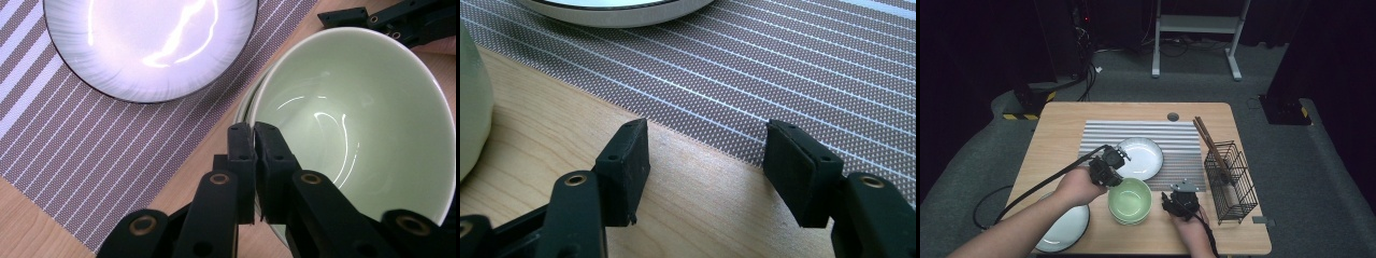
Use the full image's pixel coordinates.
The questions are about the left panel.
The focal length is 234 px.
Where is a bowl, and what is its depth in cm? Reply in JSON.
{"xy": [145, 48], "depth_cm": 21.8}
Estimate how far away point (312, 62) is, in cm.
15.5
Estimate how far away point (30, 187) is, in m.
0.23
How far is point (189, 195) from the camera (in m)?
0.22
